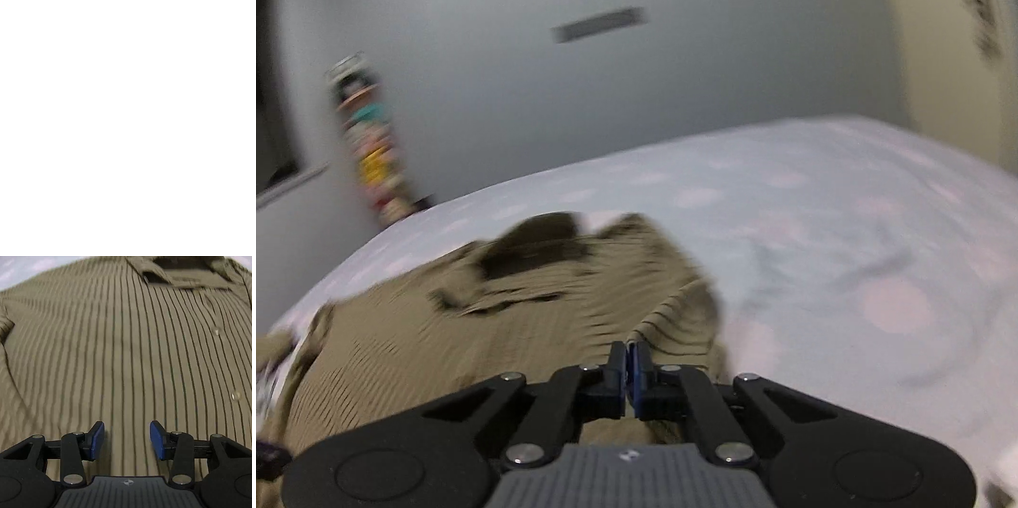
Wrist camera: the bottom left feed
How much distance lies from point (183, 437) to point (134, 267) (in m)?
0.332

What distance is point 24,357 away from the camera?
22.5cm

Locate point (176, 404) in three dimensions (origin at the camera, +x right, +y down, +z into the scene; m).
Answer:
(0.049, 0.022, 0.177)

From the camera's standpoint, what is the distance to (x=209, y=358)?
20.2cm

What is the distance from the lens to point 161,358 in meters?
0.205

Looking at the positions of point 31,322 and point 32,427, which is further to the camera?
point 31,322

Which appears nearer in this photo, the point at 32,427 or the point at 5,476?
the point at 5,476

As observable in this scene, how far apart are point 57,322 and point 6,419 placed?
153 mm

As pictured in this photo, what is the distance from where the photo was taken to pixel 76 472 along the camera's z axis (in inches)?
2.63

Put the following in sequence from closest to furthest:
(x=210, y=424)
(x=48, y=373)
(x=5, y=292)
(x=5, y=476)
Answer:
(x=5, y=476) → (x=210, y=424) → (x=48, y=373) → (x=5, y=292)

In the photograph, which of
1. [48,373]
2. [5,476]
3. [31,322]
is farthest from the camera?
[31,322]

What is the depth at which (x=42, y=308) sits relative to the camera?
10.82 inches

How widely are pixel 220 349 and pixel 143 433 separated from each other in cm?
14.1

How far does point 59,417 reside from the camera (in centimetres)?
18.0

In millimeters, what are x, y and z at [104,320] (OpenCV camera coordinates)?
(-28, -82, 240)

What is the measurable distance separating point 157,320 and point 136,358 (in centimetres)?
6.9

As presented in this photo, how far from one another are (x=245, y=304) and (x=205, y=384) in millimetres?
192

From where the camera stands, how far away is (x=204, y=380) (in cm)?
18.8

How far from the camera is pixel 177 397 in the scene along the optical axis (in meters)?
0.181

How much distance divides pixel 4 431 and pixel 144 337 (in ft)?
0.654

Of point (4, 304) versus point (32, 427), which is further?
point (4, 304)

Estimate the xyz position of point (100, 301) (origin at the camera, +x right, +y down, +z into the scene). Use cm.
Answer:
(-3.8, -12.3, 26.7)

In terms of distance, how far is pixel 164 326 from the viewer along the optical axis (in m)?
0.229
